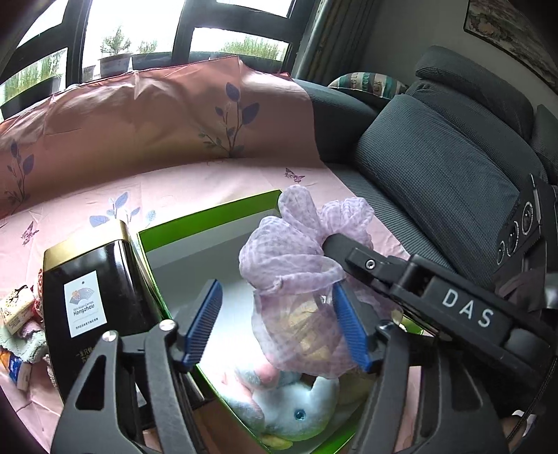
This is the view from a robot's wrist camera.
Guess how far pixel <264, 292> is from the lens. I need it in centimetres.
Answer: 10.4
Depth estimate for the open green box at <209, 217>, please. I need it in centimetres.
Answer: 24.5
Pixel <362, 256> or pixel <331, 171>, farther from camera?
Answer: pixel <331, 171>
In this image, which is closer: pixel <243, 199> or the sheer purple pouch at <296, 275>?
Answer: sheer purple pouch at <296, 275>
